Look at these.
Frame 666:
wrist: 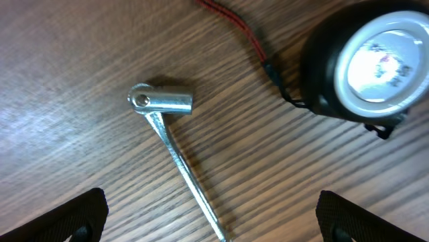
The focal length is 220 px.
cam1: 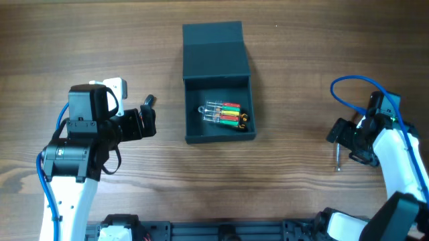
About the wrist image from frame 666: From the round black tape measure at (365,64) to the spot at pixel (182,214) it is 13.9cm.
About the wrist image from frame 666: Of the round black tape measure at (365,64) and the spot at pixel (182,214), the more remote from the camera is the spot at pixel (182,214).
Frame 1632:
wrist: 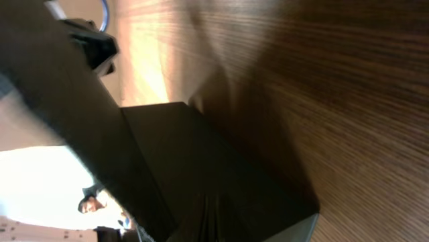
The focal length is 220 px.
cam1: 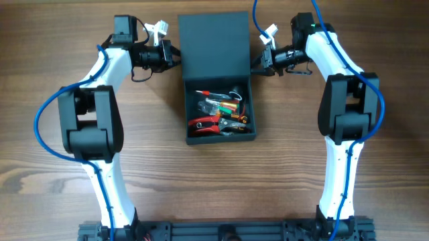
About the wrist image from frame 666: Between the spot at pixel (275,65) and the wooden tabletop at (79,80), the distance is 11.4cm.
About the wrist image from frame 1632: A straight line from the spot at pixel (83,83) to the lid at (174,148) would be 8.2cm long.
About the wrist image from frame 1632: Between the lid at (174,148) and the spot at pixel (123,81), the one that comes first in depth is the lid at (174,148).
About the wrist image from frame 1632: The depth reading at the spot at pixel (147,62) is 42.8cm.
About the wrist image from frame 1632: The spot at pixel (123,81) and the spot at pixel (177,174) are 67.9cm apart.
